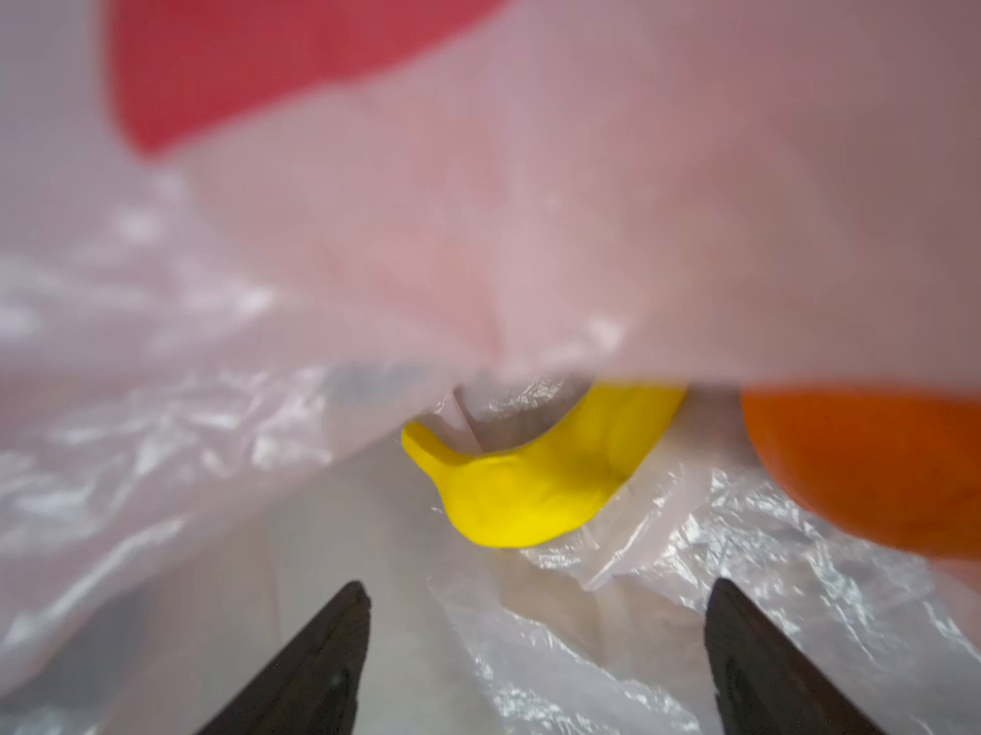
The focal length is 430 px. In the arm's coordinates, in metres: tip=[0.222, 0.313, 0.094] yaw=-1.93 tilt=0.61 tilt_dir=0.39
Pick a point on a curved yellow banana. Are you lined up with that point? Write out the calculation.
Curved yellow banana: pixel (520, 496)
Where the gripper would land, going straight down: (595, 522)
Error right in the image ≈ -0.024 m
Error up in the image ≈ 0.006 m
Image right, in the arm's axes = (cos(yaw), sin(yaw)) = (cos(-1.93), sin(-1.93)) = (-0.352, -0.936)
Image up, in the arm's axes = (-sin(yaw), cos(yaw)) = (0.936, -0.352)
Move = error right * image right + error up * image up = -0.024 * (-0.352, -0.936) + 0.006 * (0.936, -0.352) = (0.014, 0.020) m
Goal = tip + move = (0.222, 0.313) + (0.014, 0.020) = (0.236, 0.333) m
Length of the move = sqrt(0.014^2 + 0.020^2) = 0.024 m
Lined up (within 0.02 m)? 0.024 >= 0.02, so no
